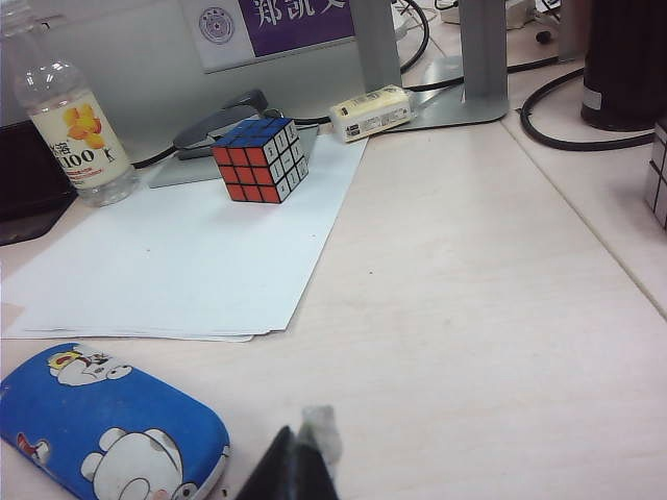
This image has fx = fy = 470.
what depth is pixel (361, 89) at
21.8 inches
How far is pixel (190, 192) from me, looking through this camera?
19.7 inches
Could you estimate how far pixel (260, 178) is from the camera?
16.9 inches
